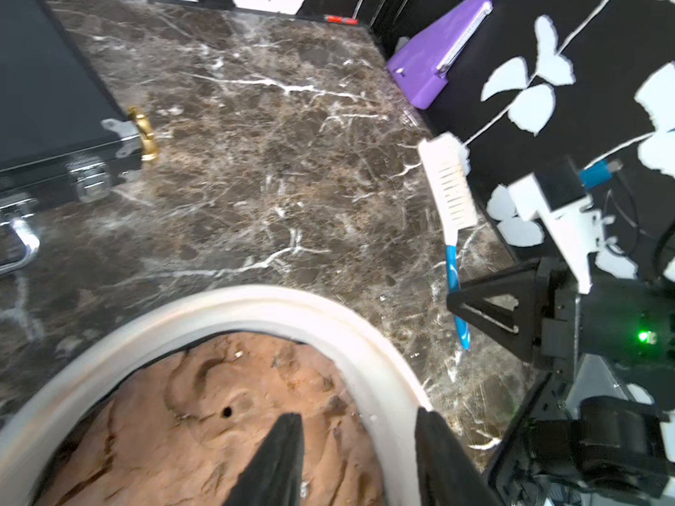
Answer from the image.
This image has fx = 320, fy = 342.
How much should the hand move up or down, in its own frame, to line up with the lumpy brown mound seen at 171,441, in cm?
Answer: down 7.2 cm
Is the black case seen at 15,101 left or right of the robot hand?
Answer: left
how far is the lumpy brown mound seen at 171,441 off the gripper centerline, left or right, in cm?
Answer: left 9.8 cm
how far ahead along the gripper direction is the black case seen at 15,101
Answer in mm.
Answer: 198 mm
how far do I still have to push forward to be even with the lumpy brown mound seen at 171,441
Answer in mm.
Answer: 42 mm
